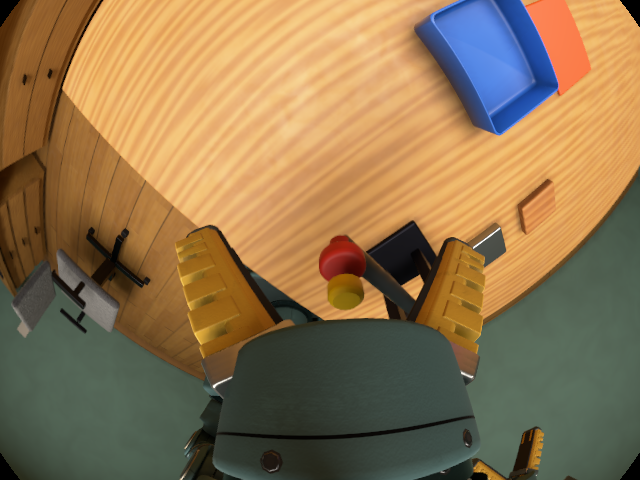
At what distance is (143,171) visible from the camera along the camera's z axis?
257 millimetres

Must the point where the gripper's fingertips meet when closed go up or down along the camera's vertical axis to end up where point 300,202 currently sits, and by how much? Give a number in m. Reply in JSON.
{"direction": "up", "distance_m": 0.056}

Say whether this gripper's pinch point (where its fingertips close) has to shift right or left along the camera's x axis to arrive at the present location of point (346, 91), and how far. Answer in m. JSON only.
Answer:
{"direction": "right", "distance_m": 0.021}

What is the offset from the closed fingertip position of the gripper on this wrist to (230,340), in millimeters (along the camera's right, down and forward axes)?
(-32, 19, -62)

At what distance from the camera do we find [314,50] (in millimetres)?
187

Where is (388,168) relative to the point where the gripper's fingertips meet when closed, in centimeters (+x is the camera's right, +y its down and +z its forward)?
(7.6, -9.5, 14.7)

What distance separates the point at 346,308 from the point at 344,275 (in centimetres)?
2.0

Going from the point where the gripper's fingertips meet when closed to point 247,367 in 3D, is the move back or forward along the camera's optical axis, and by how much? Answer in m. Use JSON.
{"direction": "back", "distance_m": 0.075}

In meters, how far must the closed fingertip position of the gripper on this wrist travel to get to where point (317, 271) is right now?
0.246

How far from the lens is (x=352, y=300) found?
12.8 cm

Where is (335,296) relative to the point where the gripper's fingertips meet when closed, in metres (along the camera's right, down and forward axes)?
(0.001, 0.024, 0.008)

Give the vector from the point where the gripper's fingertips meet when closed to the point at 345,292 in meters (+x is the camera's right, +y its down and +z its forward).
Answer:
(0.007, 0.021, 0.007)

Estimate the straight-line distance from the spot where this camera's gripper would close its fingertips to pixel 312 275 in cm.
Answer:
25.2

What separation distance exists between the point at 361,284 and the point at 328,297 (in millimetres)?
21

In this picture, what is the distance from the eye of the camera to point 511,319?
5.491ft

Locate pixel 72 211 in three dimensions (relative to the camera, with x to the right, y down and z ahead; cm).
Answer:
(-203.2, -23.4, 110.4)

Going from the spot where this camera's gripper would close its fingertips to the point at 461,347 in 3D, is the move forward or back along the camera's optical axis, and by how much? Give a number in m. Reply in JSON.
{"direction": "back", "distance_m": 0.064}

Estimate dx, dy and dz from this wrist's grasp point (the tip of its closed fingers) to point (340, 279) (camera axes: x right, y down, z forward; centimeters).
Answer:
(0.4, 1.5, 1.2)

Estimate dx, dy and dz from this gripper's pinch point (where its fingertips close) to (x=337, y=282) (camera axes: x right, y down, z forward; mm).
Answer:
(2, 16, 11)

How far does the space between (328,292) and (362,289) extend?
0.064 feet
